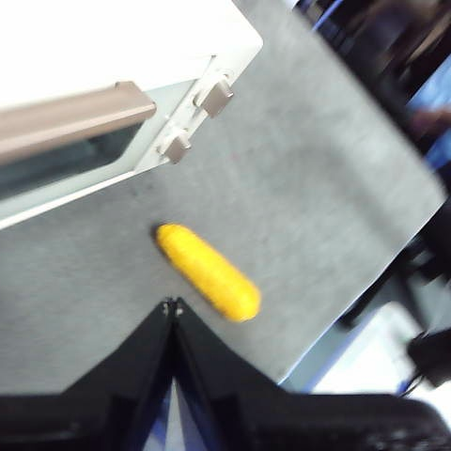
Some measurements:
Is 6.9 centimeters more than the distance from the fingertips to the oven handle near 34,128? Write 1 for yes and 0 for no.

0

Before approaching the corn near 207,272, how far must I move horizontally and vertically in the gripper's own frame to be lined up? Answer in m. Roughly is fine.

You'd move 0.03 meters right and 0.13 meters down.

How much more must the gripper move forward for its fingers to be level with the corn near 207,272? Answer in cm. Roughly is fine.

That'd be 29 centimeters.

